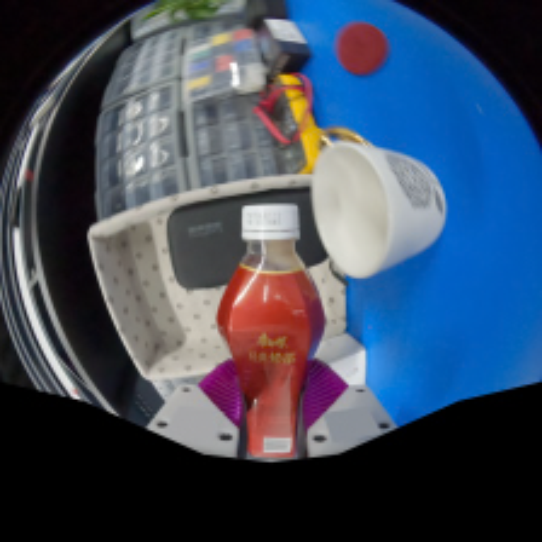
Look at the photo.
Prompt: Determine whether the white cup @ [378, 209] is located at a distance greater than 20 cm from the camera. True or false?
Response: False.

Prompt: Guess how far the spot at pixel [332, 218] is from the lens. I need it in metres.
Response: Maybe 0.155 m.

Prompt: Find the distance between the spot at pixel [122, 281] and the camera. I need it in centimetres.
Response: Approximately 26.3 cm.

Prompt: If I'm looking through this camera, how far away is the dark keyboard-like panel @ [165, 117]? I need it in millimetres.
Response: The dark keyboard-like panel @ [165, 117] sits about 262 mm away.

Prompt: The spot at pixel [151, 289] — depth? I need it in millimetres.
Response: Somewhere near 309 mm.

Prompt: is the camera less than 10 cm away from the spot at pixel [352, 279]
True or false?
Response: False.

